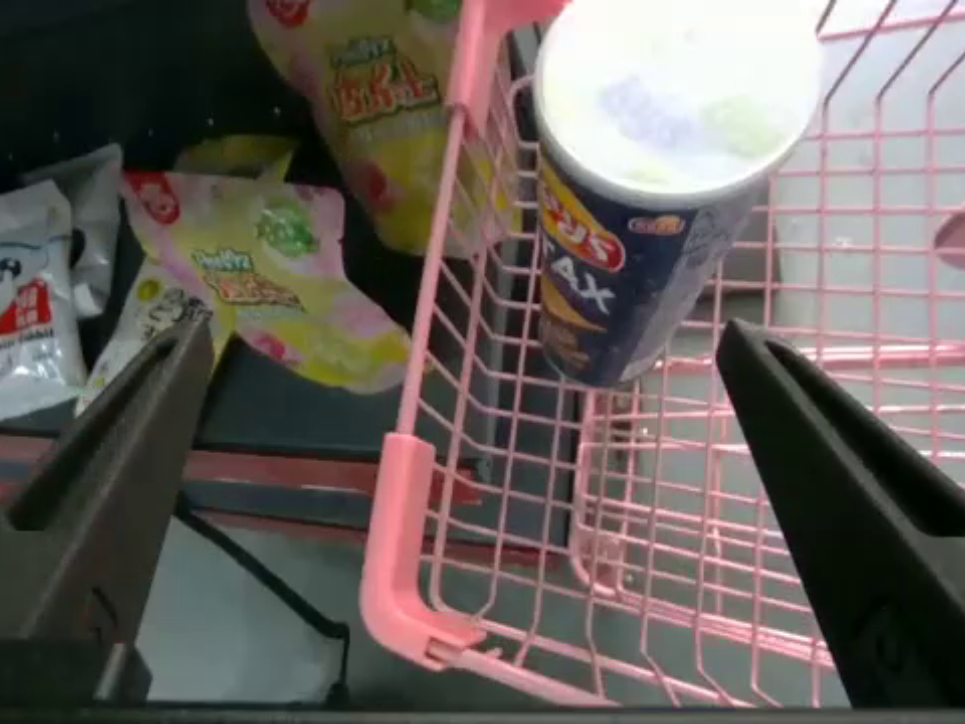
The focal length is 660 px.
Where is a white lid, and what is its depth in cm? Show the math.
Location: (676, 79)
Endpoints: (537, 101), (817, 101)
Size in pixels = 817 - 537 = 280 px
Actual size: about 6.9 cm
Depth = focal length * actual size / size in pixels = 660 * 6.9 / 280 = 16.3 cm
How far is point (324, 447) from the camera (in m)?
0.518
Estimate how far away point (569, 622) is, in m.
0.907
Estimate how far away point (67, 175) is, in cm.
68.2
